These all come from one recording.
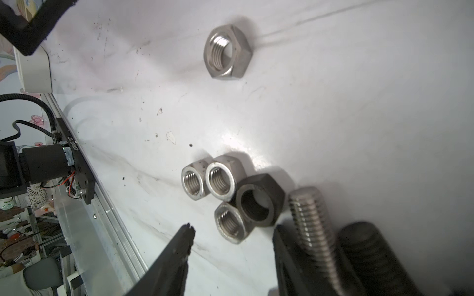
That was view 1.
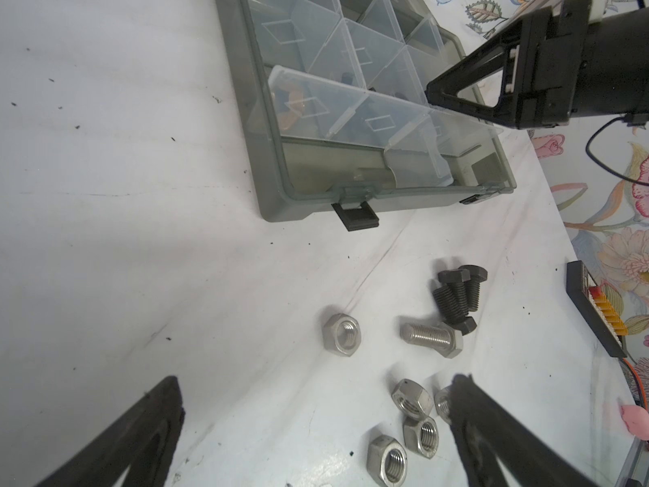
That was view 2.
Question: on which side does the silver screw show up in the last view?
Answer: right

